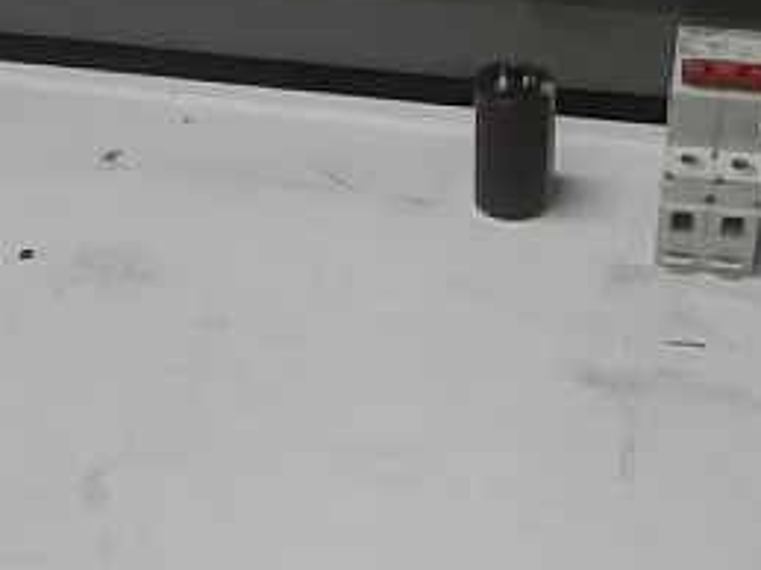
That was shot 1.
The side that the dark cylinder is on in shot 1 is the right.
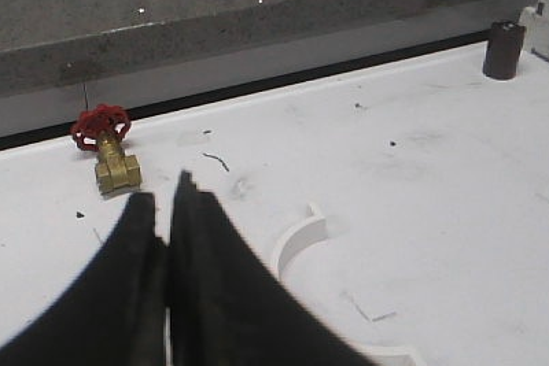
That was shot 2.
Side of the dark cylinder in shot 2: right.
